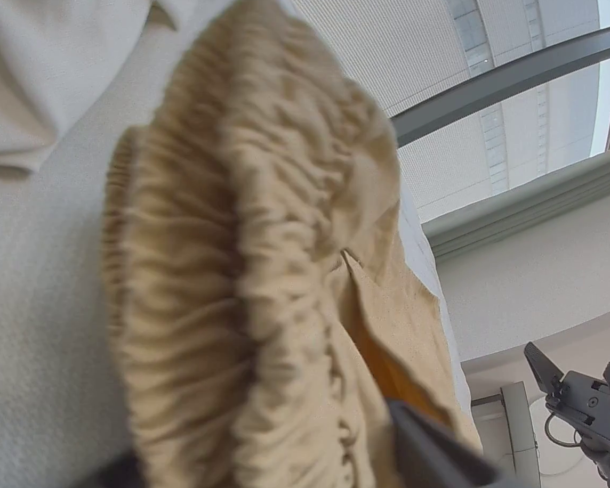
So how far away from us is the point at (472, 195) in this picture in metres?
1.62 meters
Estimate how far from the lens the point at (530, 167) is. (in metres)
1.43 meters
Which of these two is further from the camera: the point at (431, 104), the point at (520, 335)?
The point at (520, 335)
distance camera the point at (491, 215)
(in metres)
1.55 meters
